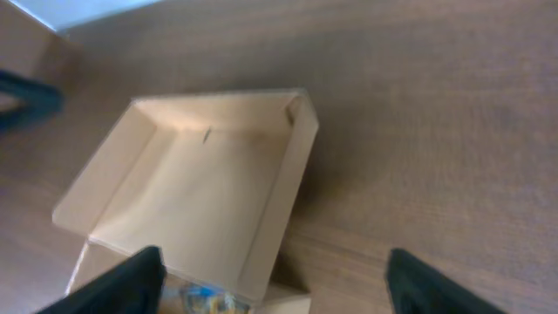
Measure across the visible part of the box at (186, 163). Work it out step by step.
True span ≈ 14.6 cm
Edges: (178, 276), (191, 95)
Apparent span = √((191 − 178)² + (276 − 95)²) = 181 px
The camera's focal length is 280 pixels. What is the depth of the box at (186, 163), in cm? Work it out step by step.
Distance = focal length × true span ÷ apparent span = 280 × 14.6 ÷ 181 = 22.6 cm
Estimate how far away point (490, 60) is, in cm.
25.1
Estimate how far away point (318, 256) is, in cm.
26.0
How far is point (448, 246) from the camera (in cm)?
21.8
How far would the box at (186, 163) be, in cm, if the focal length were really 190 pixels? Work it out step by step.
Distance = focal length × true span ÷ apparent span = 190 × 14.6 ÷ 181 = 15.3 cm
